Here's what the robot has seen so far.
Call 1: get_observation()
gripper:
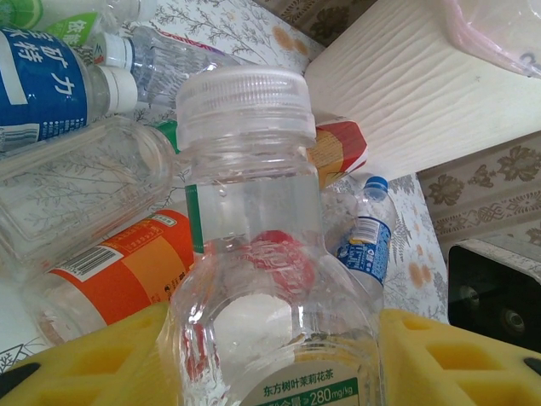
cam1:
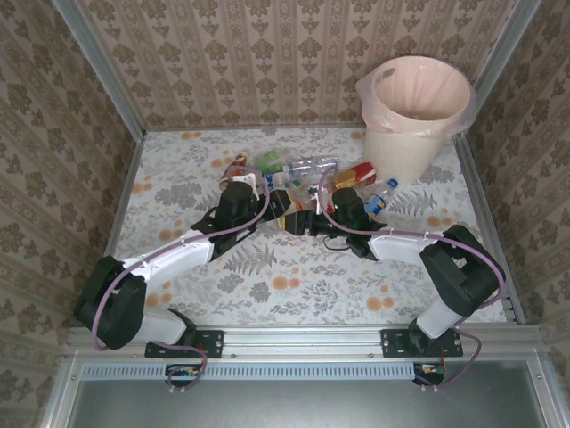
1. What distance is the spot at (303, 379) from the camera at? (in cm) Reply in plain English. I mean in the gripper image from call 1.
Close to 7.4 centimetres.
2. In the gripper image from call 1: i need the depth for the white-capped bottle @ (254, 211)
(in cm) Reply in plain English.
Close to 8.4 centimetres.
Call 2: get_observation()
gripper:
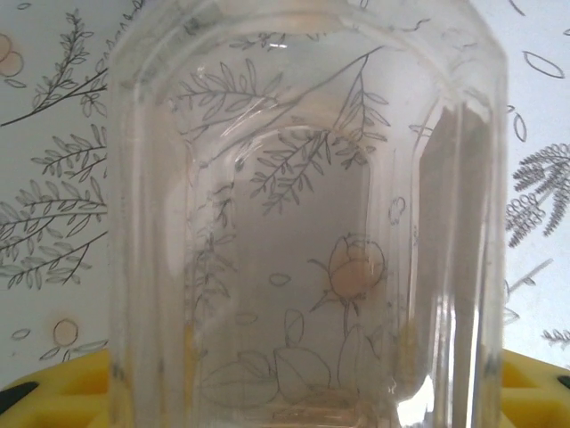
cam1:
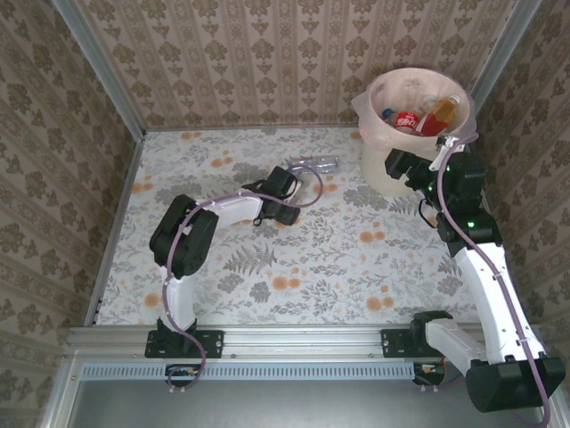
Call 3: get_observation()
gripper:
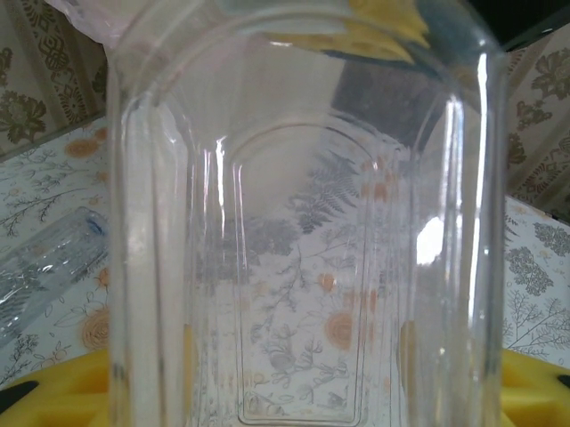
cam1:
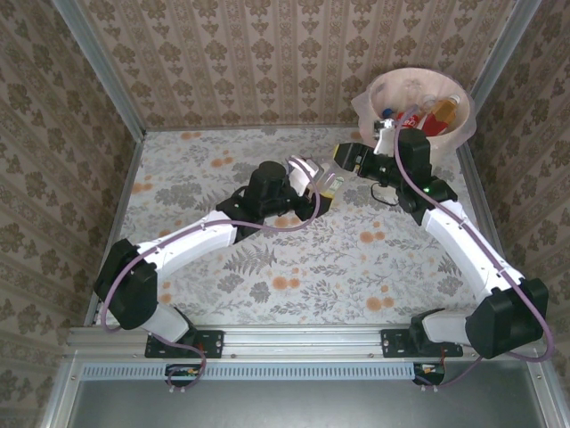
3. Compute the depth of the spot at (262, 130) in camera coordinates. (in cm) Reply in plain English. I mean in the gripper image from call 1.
The camera is 8.6 centimetres from the spot at (262, 130).
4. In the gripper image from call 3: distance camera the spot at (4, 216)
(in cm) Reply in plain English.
Roughly 37.3 centimetres.
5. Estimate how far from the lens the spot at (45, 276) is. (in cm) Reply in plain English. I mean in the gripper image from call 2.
10.8 centimetres from the camera.
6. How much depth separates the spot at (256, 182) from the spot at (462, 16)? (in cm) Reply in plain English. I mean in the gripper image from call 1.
20.8 centimetres behind.
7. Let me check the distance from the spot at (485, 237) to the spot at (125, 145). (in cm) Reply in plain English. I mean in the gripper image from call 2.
Looks like 11.2 centimetres.
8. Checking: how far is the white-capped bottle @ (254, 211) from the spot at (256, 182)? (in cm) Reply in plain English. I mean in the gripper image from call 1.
Around 0.8 centimetres.
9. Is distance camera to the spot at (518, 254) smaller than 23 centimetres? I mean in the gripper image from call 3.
No.
